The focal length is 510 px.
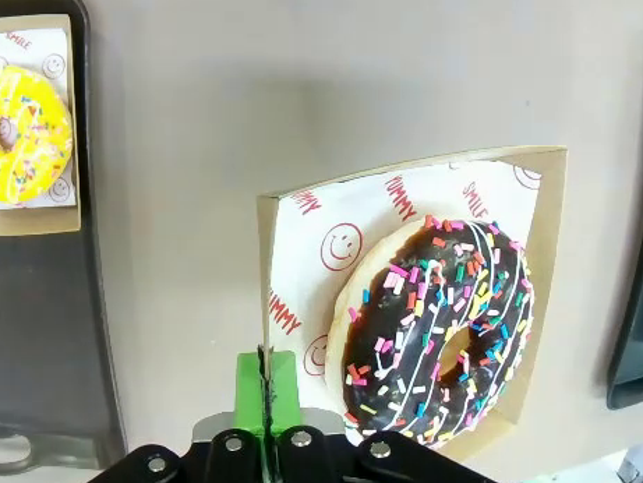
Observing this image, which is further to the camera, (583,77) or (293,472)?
(583,77)

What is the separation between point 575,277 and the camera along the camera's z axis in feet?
1.465

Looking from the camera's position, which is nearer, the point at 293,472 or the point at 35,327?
the point at 293,472

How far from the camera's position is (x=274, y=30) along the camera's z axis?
1.091 feet

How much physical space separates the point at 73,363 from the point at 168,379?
8.2cm

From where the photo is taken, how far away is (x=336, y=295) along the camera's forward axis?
6.31 inches

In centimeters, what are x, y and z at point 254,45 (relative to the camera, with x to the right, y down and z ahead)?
(-4.5, -13.7, 33.3)

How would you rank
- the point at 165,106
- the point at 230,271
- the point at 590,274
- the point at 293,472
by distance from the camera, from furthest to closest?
the point at 590,274 → the point at 230,271 → the point at 165,106 → the point at 293,472

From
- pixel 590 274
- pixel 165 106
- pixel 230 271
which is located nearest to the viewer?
pixel 165 106

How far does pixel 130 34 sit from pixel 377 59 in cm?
17.8

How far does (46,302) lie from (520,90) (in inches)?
16.46

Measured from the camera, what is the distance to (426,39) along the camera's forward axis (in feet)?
1.160

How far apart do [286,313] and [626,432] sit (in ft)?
2.024

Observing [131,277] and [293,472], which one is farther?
[131,277]

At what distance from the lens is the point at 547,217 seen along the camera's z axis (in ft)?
0.628

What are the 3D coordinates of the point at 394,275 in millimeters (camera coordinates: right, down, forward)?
(22, 10, 154)

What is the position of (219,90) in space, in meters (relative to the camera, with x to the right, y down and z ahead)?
(-0.070, -0.106, 0.338)

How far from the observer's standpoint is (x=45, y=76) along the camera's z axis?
28.4 cm

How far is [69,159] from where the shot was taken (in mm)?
304

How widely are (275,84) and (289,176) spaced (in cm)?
6.8

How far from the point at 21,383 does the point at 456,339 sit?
0.376 meters

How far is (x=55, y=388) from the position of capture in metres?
0.383

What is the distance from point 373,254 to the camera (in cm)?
15.7
